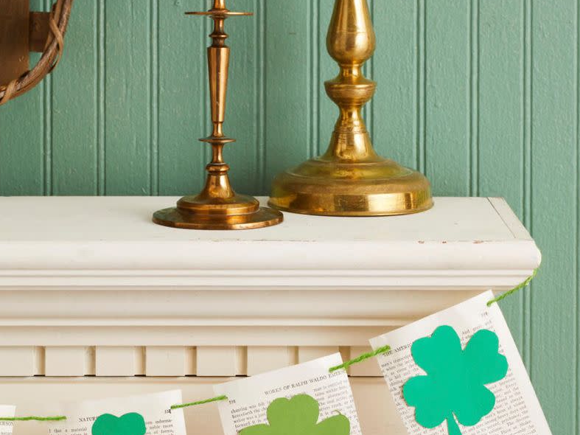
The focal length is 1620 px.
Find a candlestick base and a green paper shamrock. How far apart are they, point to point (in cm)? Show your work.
Candlestick base: pixel (350, 189), depth ≈ 121.7 cm
Green paper shamrock: pixel (454, 382), depth ≈ 112.6 cm
Offset in the image plane ≈ 14.9 cm
Depth offset = 121.7 − 112.6 = 9.1 cm
Total distance = √(offset in the image plane² + depth offset²) = √(14.9² + 9.1²) = 17.5 cm
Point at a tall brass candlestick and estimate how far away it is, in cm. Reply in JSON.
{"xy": [349, 88], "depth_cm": 125.4}
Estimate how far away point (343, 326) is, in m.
1.16
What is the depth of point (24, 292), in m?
1.14
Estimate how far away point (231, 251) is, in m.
1.11
